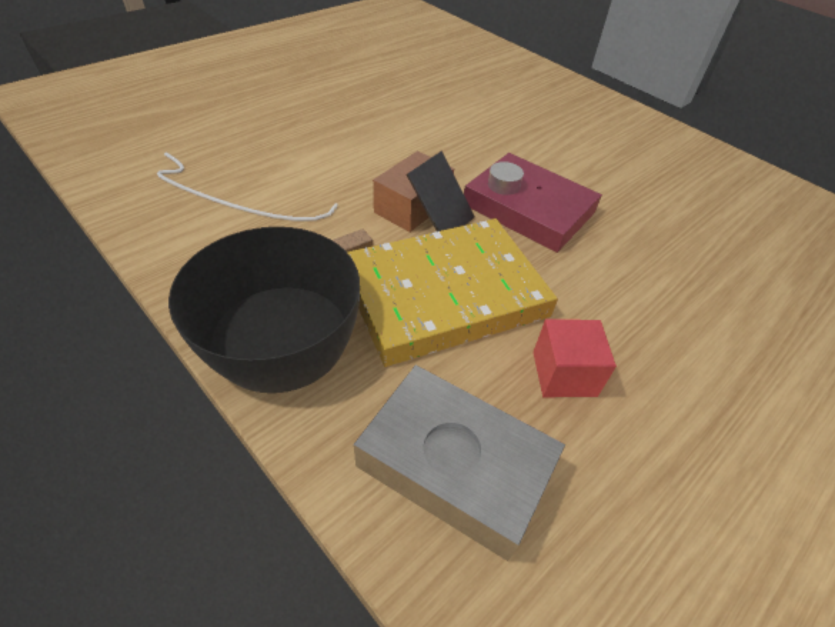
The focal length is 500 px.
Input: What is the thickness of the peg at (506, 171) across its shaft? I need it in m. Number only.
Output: 0.035
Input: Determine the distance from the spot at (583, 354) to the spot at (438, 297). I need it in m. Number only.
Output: 0.129
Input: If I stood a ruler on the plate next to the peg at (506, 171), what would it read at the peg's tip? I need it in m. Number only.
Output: 0.017
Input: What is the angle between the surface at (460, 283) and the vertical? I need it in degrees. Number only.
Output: 90
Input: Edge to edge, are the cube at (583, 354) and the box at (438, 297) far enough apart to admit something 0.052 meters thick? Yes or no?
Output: No.
